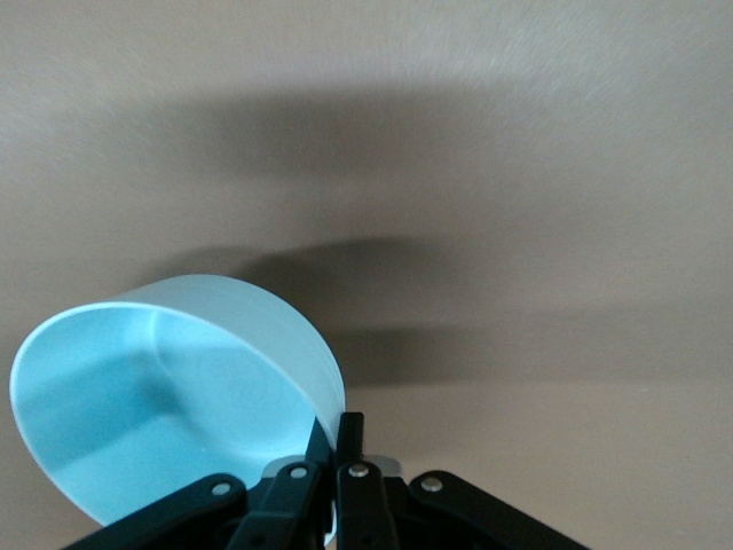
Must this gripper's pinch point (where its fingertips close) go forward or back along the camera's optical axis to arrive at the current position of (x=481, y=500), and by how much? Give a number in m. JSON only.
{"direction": "back", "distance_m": 0.061}

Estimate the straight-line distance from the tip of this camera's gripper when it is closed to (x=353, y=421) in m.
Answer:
0.016

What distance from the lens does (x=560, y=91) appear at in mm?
159

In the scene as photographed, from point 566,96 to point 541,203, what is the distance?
39 mm

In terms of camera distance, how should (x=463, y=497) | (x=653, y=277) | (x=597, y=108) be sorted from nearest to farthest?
(x=463, y=497) → (x=597, y=108) → (x=653, y=277)

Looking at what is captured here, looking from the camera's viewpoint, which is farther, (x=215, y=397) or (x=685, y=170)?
(x=215, y=397)

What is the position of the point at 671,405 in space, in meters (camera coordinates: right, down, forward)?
(0.138, 0.058, 0.200)

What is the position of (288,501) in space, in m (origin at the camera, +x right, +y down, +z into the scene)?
(-0.019, 0.053, 0.105)

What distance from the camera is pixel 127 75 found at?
0.569ft

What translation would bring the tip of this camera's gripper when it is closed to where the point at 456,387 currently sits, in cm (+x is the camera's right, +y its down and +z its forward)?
(5.2, -0.7, 4.5)

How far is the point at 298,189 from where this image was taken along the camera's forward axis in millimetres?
183

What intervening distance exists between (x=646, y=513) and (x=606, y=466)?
38 millimetres

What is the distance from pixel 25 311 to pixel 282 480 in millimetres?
187

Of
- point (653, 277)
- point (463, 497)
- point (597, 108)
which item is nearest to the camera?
point (463, 497)

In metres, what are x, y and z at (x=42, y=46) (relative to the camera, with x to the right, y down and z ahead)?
(-0.129, -0.091, 0.173)

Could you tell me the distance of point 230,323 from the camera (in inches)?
5.20

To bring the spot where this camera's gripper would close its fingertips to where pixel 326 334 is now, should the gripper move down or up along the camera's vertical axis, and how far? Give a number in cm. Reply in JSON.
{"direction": "up", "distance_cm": 3.3}

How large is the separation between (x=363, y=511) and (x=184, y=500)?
0.147ft

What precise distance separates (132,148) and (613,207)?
0.644ft

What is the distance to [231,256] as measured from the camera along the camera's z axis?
0.197 metres

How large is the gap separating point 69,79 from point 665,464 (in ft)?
1.036

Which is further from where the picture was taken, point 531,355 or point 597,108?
point 531,355

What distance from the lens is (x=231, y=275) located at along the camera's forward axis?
20.1 centimetres

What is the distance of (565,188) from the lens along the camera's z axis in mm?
171

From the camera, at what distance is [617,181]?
0.167 metres

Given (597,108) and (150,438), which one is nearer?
(597,108)

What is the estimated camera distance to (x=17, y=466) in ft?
0.862
